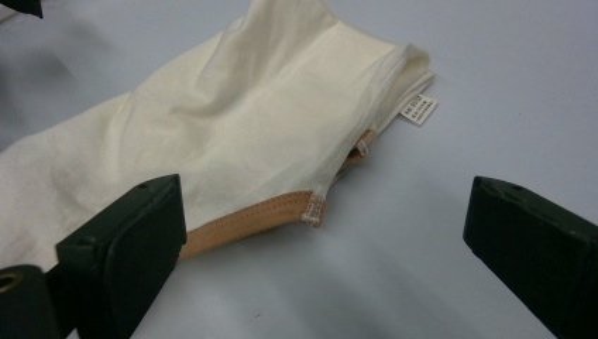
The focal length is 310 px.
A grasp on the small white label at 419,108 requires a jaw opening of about 1.3 centimeters.
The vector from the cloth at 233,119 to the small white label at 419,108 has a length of 10.7 centimeters.
